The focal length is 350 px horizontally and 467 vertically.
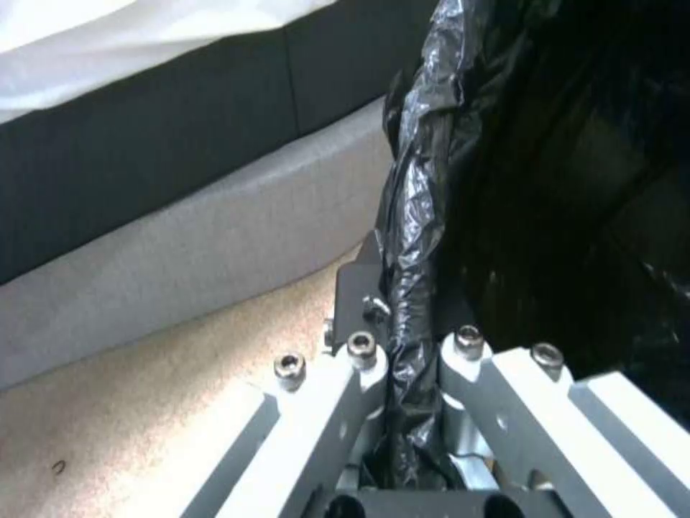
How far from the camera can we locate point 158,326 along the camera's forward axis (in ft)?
1.81

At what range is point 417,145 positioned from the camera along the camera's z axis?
112 millimetres

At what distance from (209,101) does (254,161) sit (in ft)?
0.30

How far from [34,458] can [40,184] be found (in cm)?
30.0

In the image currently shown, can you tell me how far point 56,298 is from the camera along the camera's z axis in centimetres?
45.7

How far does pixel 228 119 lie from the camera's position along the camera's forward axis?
0.45 m

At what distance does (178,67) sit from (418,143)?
0.36m

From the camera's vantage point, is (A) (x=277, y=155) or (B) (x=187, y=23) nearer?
(B) (x=187, y=23)

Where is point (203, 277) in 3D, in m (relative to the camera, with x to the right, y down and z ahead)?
(-0.214, 0.020, 0.533)

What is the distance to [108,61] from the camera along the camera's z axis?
12.98 inches

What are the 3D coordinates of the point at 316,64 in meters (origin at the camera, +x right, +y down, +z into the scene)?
(-0.038, -0.201, 0.482)

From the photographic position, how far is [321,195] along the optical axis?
0.55 metres

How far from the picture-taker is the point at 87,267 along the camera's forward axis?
44.7cm

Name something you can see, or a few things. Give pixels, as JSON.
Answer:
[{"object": "black liner", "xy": [410, 288]}]

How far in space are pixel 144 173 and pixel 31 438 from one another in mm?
336

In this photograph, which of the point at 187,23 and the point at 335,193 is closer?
the point at 187,23

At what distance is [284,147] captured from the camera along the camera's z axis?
0.51 metres

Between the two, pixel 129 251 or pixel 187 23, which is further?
pixel 129 251
